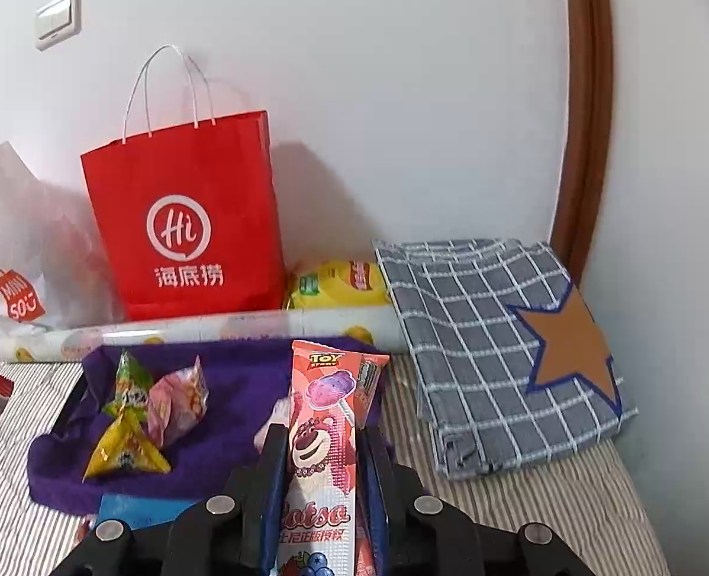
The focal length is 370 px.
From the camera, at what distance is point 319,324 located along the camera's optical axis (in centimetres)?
41.3

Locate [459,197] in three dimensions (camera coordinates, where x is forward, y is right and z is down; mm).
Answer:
(532, 160, -141)

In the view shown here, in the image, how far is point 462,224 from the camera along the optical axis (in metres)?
0.55

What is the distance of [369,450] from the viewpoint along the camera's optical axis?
0.10m

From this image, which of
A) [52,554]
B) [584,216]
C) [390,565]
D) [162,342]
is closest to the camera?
[390,565]

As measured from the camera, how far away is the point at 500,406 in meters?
0.32

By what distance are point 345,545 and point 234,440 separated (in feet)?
0.90

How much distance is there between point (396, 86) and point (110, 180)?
380 millimetres

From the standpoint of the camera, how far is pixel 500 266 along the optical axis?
0.48 m

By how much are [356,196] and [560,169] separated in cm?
34.6

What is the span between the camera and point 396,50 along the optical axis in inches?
16.48

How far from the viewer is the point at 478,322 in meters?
0.41

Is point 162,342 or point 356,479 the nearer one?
point 356,479

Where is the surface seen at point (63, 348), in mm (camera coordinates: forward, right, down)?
(373, -391, 66)

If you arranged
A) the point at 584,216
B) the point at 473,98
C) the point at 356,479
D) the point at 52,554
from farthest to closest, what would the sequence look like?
1. the point at 584,216
2. the point at 473,98
3. the point at 52,554
4. the point at 356,479

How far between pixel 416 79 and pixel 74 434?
0.60m

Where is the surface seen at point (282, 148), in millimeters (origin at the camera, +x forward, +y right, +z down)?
(473, -96, -196)

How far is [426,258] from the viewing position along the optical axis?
48.1 cm

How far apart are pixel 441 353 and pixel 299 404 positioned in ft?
0.85

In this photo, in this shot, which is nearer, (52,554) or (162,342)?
(52,554)

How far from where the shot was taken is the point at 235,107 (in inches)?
17.13

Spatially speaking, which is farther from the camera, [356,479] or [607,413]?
[607,413]

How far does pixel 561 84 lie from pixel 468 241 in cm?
31.8
